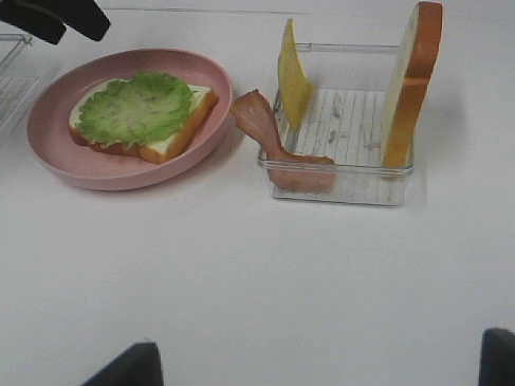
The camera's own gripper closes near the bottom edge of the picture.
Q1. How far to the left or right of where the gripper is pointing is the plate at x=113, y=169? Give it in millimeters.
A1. About 182 mm left.

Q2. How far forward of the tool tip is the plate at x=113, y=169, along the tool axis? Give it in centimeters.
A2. Still 39.8 cm.

